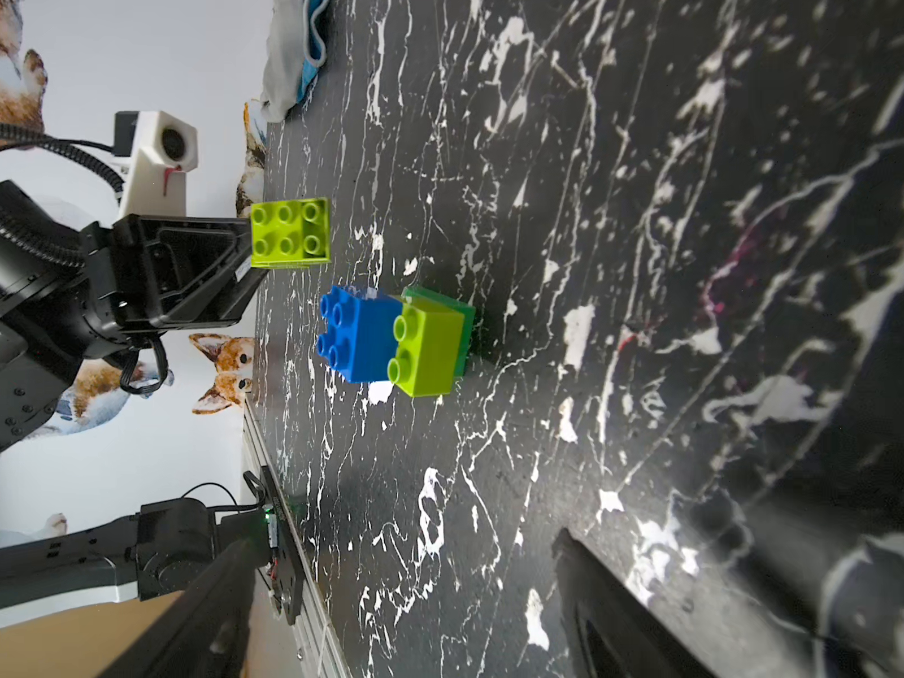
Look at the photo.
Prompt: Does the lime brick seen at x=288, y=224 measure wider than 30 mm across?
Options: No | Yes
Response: Yes

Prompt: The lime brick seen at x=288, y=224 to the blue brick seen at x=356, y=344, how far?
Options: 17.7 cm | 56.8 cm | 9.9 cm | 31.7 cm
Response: 9.9 cm

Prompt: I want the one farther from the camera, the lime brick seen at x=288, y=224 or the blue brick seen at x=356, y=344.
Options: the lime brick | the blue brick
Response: the lime brick

